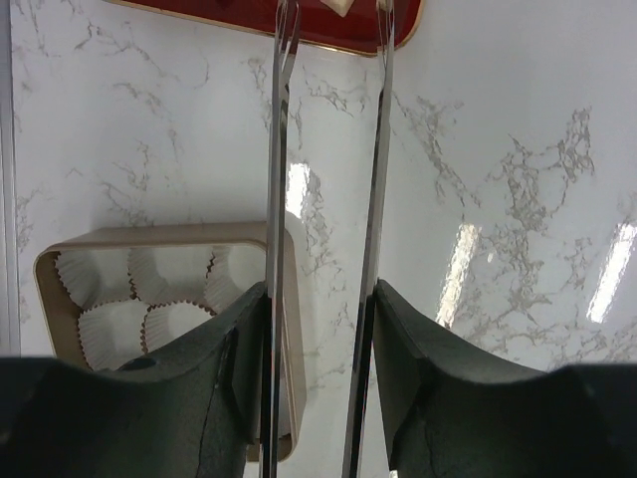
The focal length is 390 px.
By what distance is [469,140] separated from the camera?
0.936ft

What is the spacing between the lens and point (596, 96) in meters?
0.27

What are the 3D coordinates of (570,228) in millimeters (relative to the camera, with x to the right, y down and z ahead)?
(187, -9, 294)

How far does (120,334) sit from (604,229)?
39.3cm

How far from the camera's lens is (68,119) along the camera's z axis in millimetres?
310

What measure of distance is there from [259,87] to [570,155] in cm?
23.4

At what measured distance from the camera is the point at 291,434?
303mm

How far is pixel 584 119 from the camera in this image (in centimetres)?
27.4

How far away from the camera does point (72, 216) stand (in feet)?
1.09

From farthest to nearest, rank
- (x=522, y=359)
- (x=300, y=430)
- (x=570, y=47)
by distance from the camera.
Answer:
1. (x=300, y=430)
2. (x=522, y=359)
3. (x=570, y=47)

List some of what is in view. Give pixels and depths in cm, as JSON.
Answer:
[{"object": "red tray", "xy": [199, 17], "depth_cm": 26.3}]

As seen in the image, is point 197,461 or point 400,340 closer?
point 197,461

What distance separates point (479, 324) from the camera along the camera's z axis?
32.1cm

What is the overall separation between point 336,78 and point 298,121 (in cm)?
4.2

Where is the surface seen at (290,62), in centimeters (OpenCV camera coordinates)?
(-2.5, -13.0, 28.3)

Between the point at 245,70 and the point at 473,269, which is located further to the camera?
the point at 473,269

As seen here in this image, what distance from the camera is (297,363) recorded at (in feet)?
1.07

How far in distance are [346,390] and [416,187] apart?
0.19 metres
